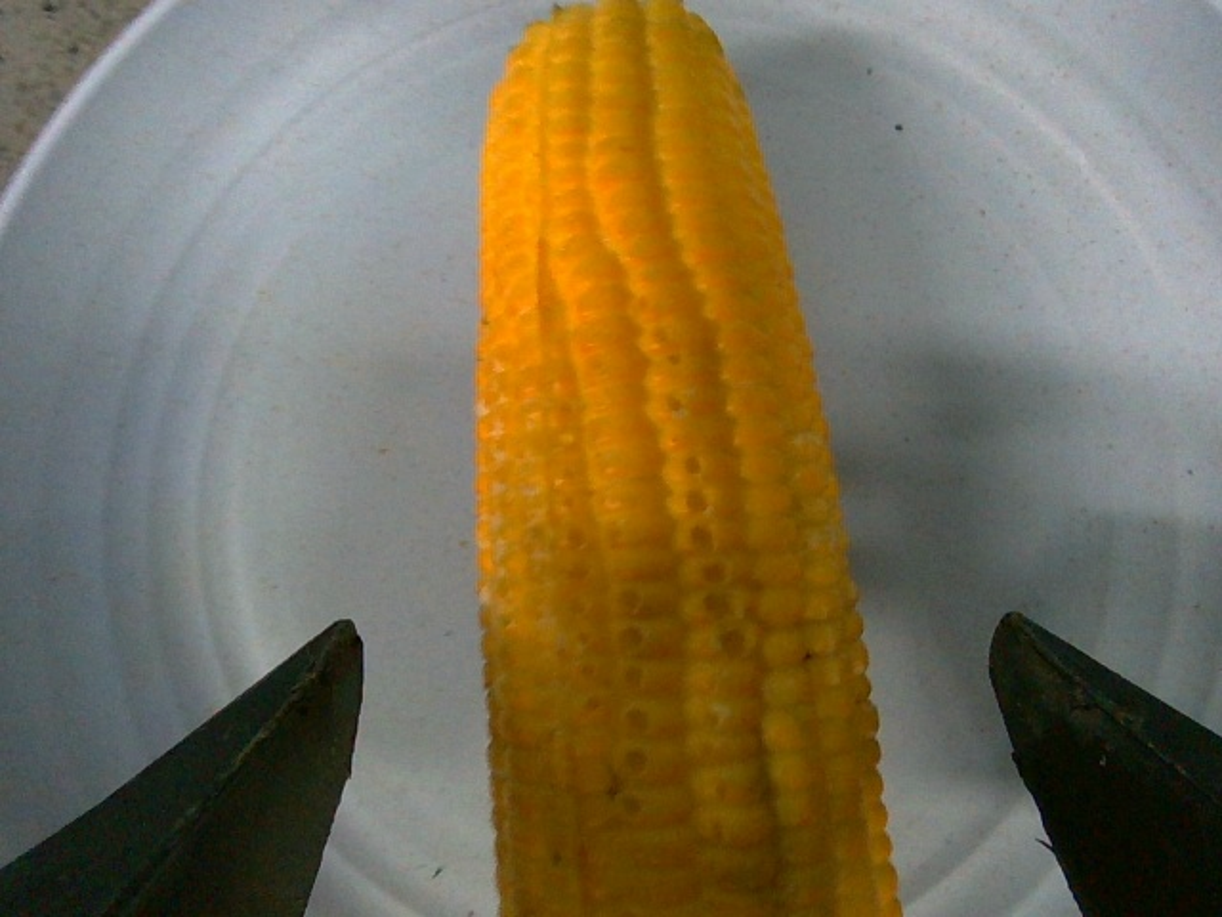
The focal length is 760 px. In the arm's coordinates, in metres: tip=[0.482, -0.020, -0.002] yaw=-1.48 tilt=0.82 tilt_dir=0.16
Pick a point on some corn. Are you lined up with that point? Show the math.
Corn: pixel (659, 476)
Spot straight below the gripper: (671, 638)
Error right in the picture ≈ -0.001 m
Error up in the picture ≈ 0.014 m
Picture right, in the arm's axes = (cos(yaw), sin(yaw)) = (cos(-1.48), sin(-1.48)) = (0.091, -0.996)
Picture up, in the arm's axes = (-sin(yaw), cos(yaw)) = (0.996, 0.091)
Move = error right × picture right + error up × picture up = -0.001 × (0.091, -0.996) + 0.014 × (0.996, 0.091) = (0.014, 0.002) m
Target = tip + move = (0.482, -0.020) + (0.014, 0.002) = (0.496, -0.018) m
Distance to move = √(0.014² + 0.002²) = 0.014 m
Lined up (within 0.02 m)? 0.014 < 0.02, so yes
